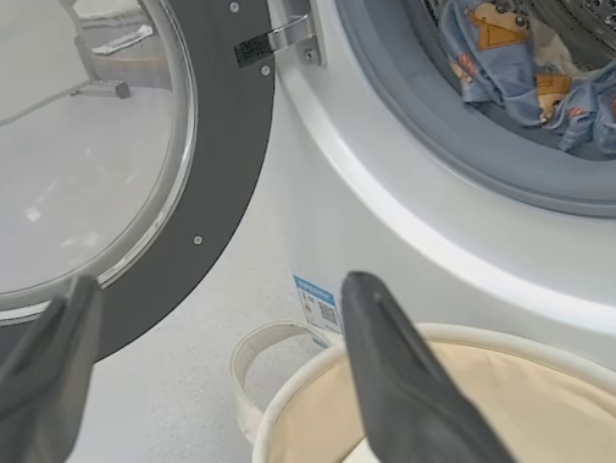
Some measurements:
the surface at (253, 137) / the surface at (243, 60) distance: 7 cm
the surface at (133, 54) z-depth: 41 cm
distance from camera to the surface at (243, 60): 47 cm
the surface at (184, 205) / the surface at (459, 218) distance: 22 cm
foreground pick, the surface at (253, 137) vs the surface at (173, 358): The surface at (253, 137)
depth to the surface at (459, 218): 49 cm
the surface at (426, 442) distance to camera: 8 cm
